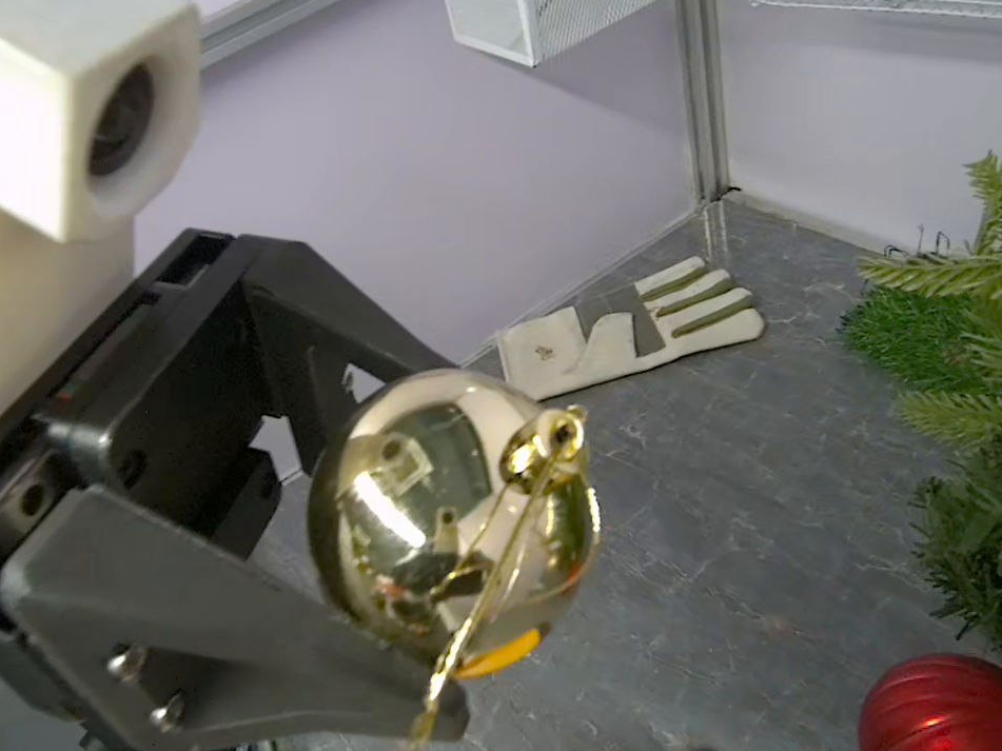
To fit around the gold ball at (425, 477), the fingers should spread 52 millimeters.
